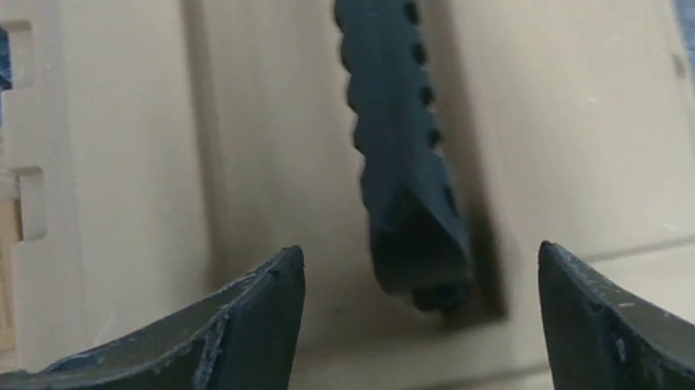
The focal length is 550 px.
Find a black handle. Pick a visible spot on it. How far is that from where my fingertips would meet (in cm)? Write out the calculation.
Where the fingertips would meet: pixel (420, 263), depth ~ 14.9 cm
Black handle: pixel (384, 62), depth ~ 12.0 cm
Forward = object depth - fingertip depth = 12.0 - 14.9 = -2.9 cm
Right of the fingertips ~ -0.7 cm
Down from the fingertips ~ -4.7 cm
Total distance = sqrt(forward**2 + right**2 + down**2) = sqrt((-2.9)**2 + (-0.7)**2 + (-4.7)**2) = 5.6 cm
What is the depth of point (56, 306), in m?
0.137
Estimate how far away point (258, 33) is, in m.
0.160
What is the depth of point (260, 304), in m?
0.110
